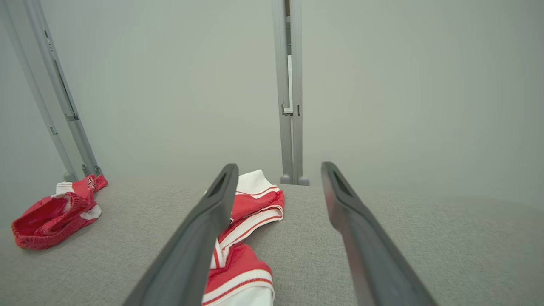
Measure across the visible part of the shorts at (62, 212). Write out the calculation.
Physical size: about 7.4 cm
Edges: (51, 195), (74, 232)
Size in the image = sqrt((74 - 51)^2 + (232 - 195)^2) = 44 px
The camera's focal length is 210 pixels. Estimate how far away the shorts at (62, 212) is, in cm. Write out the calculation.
Distance from the camera = focal length * physical size / size in the image = 210 * 7.4 / 44 = 35.3 cm
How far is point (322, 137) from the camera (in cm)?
71.1
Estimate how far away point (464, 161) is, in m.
0.620
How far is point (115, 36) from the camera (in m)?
0.780
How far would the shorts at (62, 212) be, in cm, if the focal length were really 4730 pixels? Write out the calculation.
Distance from the camera = focal length * physical size / size in the image = 4730 * 7.4 / 44 = 795.5 cm
